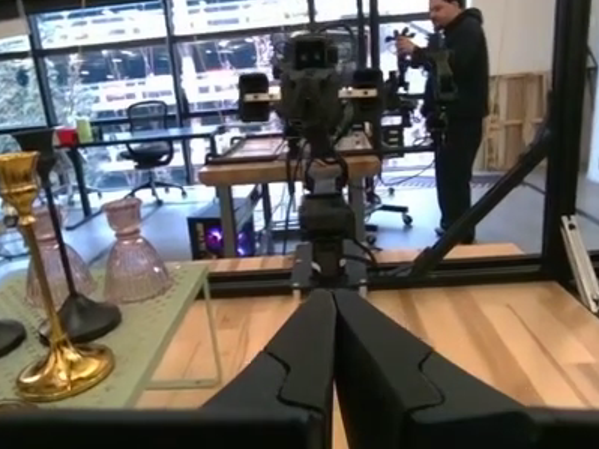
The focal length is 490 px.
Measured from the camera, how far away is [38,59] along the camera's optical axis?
4.424m

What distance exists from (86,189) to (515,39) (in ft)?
13.592

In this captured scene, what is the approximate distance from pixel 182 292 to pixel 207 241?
7.518 ft

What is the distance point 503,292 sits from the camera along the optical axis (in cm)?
78.0

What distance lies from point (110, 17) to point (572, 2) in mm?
4531

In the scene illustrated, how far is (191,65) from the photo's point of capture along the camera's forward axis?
4.471 meters

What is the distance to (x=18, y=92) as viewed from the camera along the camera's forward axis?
176.69 inches

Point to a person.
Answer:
(464, 90)

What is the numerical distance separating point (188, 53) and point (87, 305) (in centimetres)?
442.7

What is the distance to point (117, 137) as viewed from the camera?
463.7 cm

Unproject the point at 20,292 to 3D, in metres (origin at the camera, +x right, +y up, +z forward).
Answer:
(-0.300, -0.073, 0.513)

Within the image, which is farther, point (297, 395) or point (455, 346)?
point (455, 346)

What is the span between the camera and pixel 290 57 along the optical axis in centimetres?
64.8

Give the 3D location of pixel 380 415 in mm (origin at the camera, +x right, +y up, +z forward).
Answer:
(11, -27, 69)

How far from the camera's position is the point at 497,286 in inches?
31.49

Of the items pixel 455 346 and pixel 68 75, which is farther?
pixel 68 75

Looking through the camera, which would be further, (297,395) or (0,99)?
(0,99)

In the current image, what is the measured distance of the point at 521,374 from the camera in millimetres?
567
